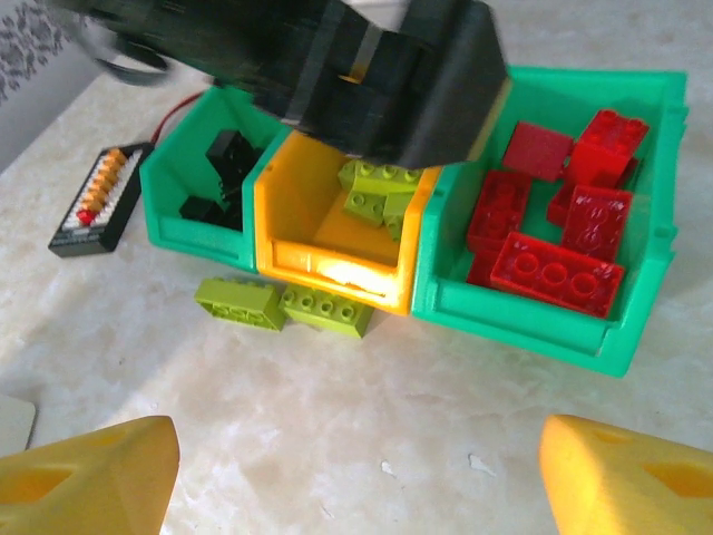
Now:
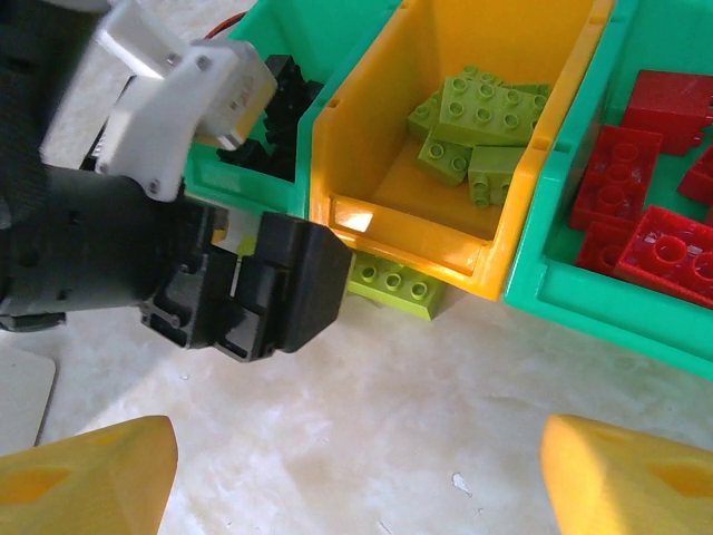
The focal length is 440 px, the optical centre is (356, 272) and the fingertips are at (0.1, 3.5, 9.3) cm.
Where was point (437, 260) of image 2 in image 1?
[359, 286]
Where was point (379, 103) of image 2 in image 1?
[309, 165]
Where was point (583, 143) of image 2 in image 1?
[458, 187]
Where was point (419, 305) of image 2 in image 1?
[348, 325]
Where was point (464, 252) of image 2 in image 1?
[377, 278]
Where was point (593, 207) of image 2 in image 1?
[481, 235]
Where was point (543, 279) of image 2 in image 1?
[436, 294]
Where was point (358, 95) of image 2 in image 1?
[290, 160]
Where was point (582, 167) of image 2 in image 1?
[469, 205]
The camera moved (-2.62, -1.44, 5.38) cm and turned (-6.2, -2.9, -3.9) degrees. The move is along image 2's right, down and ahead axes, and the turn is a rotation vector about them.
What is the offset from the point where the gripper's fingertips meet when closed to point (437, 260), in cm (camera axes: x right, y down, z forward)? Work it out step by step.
Same point in image 1: (359, 286)
Lens distortion: small
Without the rotation = (359, 286) rotated by (6.2, 2.9, 3.9) degrees = (382, 239)
Shift in x = 382 - 437 = -55 px
Pixels from centre = 382 - 356 = 26 px
Depth = (focal length * move right - pixels from centre * move ahead) / shift = (440 * (-2.62) - 26 * 5.38) / (-55) = (-1152.8 - 139.88) / (-55) = -1292.68 / (-55) = 23.5 cm
Right of the camera = (x - centre x) * depth / focal length = (437 - 356) * 23.5 / 440 = 4.3 cm
Down from the camera = (y - centre y) * depth / focal length = (260 - 272) * 23.5 / 440 = -0.6 cm
Offset = (right, down, depth) - fingertips = (4.3, -0.6, 23.5) - (0.1, 3.5, 9.3) = (4.2, -4.1, 14.2) cm
Between the fingers? no
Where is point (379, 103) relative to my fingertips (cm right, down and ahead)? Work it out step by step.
Same point in image 1: (309, 165)
Lens distortion: small
Without the rotation = (309, 165) rotated by (6.2, 2.9, 3.9) degrees = (339, 111)
Shift in x = 339 - 379 = -40 px
Pixels from centre = 339 - 356 = -17 px
Depth = (focal length * move right - pixels from centre * move ahead) / shift = (440 * (-2.62) - (-17) * 5.38) / (-40) = (-1152.8 - (-91.46)) / (-40) = -1061.34 / (-40) = 26.5 cm
Right of the camera = (x - centre x) * depth / focal length = (379 - 356) * 26.5 / 440 = 1.4 cm
Down from the camera = (y - centre y) * depth / focal length = (103 - 272) * 26.5 / 440 = -10.2 cm
Offset = (right, down, depth) - fingertips = (1.4, -10.2, 26.5) - (0.1, 3.5, 9.3) = (1.3, -13.7, 17.2) cm
Between the fingers? no
